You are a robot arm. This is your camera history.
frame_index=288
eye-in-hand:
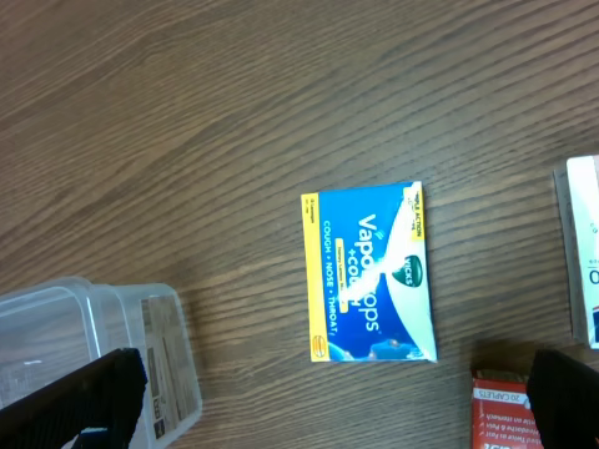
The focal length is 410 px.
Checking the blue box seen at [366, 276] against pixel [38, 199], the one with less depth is the blue box seen at [366, 276].
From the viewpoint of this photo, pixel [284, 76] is 12.6 inches away.
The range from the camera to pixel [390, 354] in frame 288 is 9.9 inches.
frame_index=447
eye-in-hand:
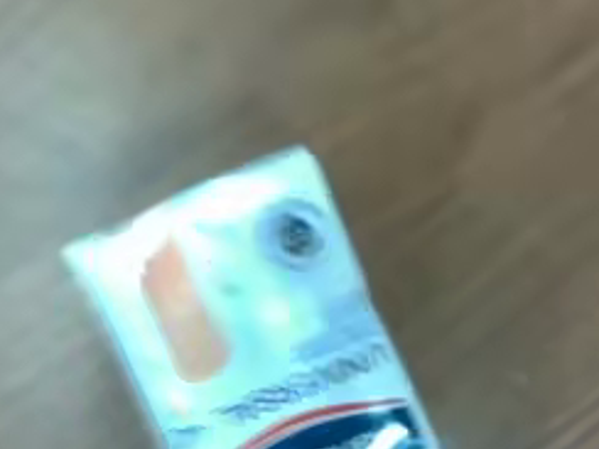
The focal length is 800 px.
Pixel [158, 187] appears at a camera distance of 10.8 inches.
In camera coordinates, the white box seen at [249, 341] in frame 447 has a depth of 9.7 inches.
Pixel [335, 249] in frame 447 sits 9.7 inches from the camera.
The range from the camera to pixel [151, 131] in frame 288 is 14.1 inches.
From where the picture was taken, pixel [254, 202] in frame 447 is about 9.6 inches away.
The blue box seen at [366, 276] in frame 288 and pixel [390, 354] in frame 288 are 2.0 inches apart.
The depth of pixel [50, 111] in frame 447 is 10.5 inches.
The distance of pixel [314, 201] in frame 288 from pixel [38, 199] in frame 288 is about 11.1 inches.
